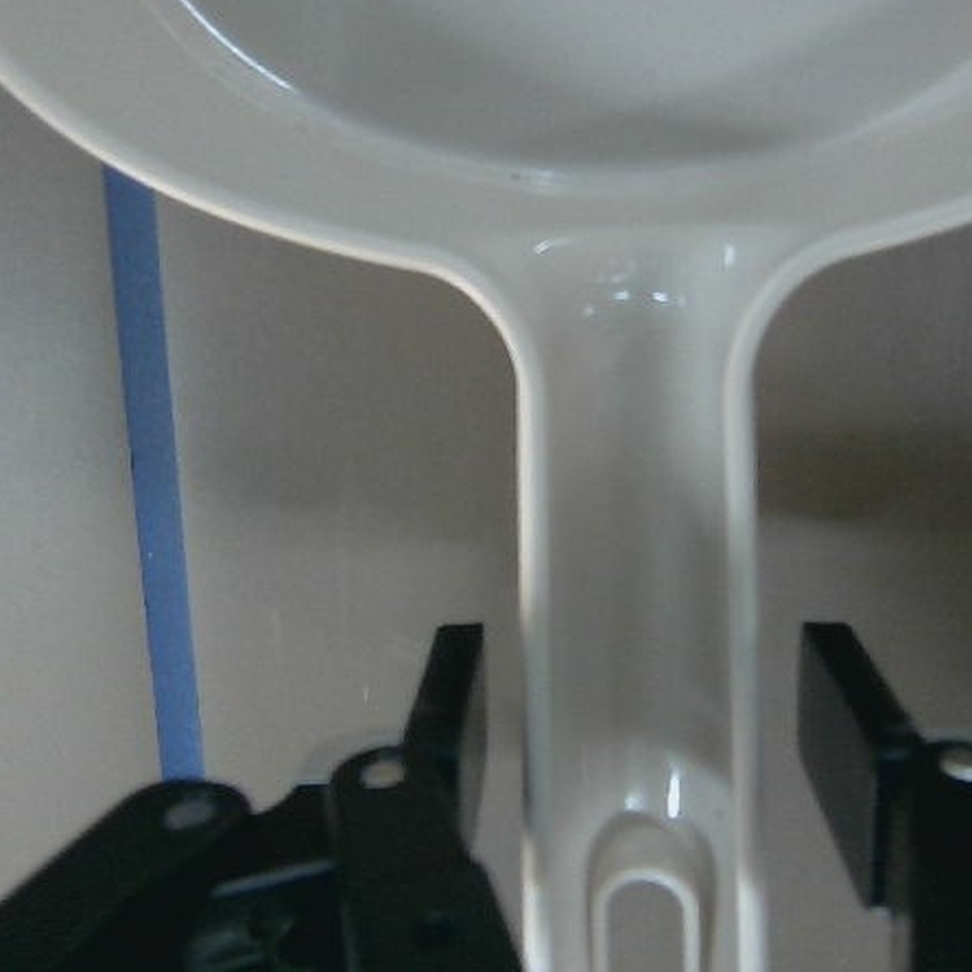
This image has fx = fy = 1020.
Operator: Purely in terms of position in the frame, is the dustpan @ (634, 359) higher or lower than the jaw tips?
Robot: higher
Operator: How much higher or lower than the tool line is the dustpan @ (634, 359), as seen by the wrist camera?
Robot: 50 millimeters up
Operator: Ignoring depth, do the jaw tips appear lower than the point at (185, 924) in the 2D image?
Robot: no
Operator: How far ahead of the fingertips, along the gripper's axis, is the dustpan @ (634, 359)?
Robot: 12 millimeters
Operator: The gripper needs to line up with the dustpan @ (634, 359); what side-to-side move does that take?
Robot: 2 millimeters left
